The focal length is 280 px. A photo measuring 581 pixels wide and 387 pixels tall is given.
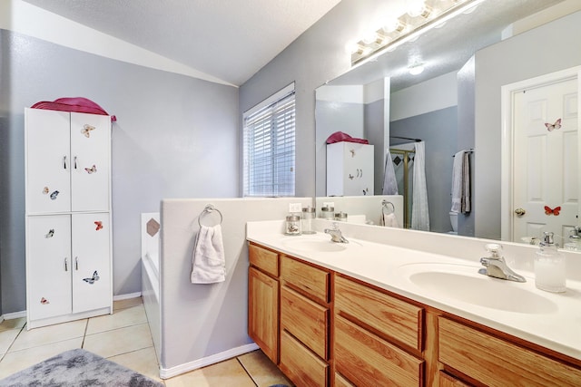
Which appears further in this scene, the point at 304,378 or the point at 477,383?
the point at 304,378

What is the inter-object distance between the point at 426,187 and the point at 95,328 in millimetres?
2731

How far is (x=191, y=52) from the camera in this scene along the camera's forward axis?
2896 millimetres

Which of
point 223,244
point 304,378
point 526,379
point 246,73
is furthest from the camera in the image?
point 246,73

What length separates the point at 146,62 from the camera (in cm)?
300

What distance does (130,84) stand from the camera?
293 cm

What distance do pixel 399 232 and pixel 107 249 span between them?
2.52 meters

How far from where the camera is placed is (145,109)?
300 cm

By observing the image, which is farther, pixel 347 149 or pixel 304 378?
pixel 347 149

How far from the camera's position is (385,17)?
1.70m

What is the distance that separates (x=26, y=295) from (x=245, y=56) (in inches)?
115

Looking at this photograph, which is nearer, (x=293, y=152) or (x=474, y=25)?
(x=474, y=25)

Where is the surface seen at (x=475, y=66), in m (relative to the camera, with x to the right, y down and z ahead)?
(0.83, -0.57, 1.25)

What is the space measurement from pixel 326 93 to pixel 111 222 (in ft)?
7.34

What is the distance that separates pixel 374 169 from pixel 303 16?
1.37 meters

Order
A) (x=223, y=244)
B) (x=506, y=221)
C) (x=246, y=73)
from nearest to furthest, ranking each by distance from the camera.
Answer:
(x=506, y=221) → (x=223, y=244) → (x=246, y=73)

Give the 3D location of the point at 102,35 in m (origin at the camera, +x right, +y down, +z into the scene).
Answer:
(-1.89, -1.59, 2.79)

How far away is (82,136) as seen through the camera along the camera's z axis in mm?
2445

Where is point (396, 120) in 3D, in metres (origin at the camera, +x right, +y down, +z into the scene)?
(0.63, -0.43, 1.64)

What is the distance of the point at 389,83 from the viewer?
5.50ft

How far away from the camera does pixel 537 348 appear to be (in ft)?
1.98

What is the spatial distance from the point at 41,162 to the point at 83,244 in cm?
76

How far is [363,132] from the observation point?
1848 mm
